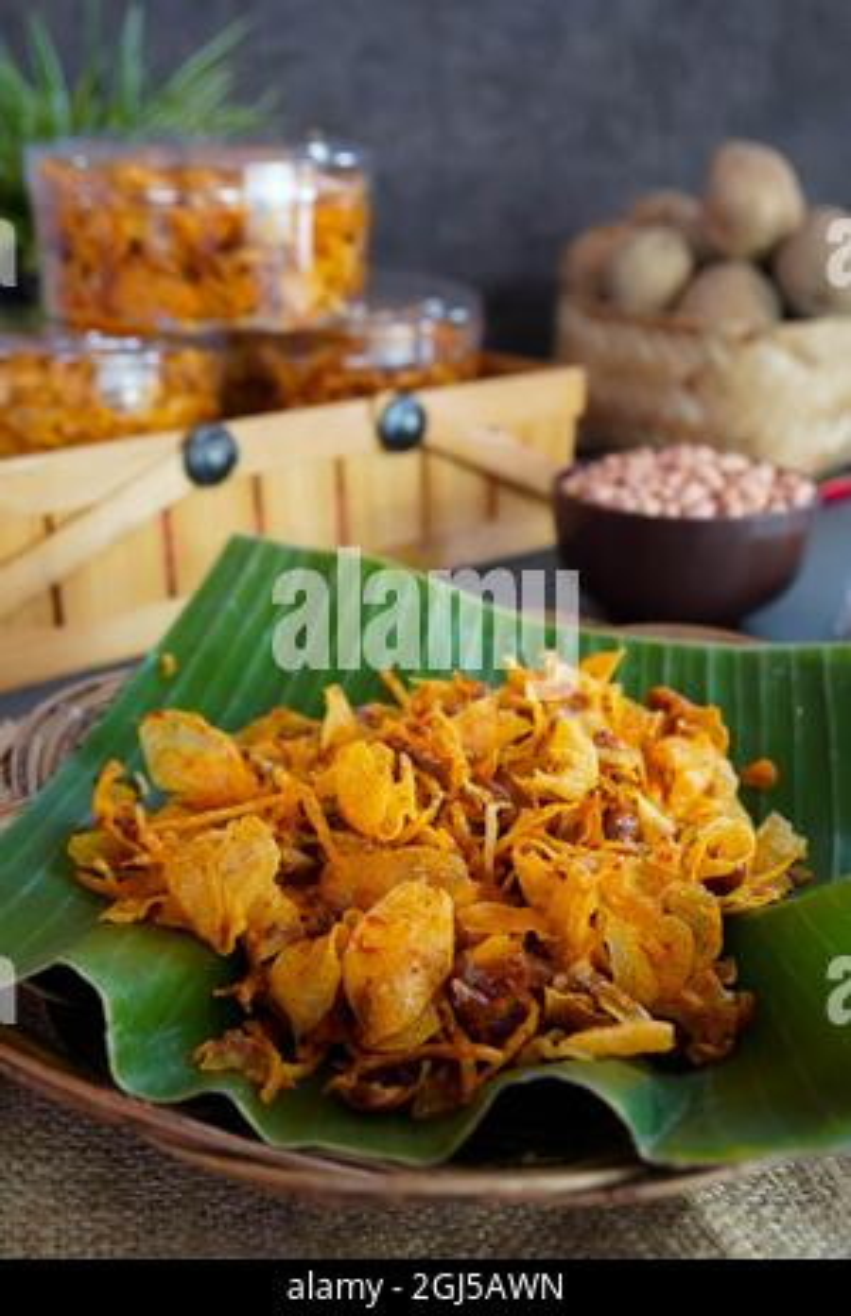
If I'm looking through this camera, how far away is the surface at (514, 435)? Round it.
116 cm

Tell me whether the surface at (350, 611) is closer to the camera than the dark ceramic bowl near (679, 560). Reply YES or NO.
YES

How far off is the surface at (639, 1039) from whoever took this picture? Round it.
69 cm

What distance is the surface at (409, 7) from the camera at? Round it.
138 cm

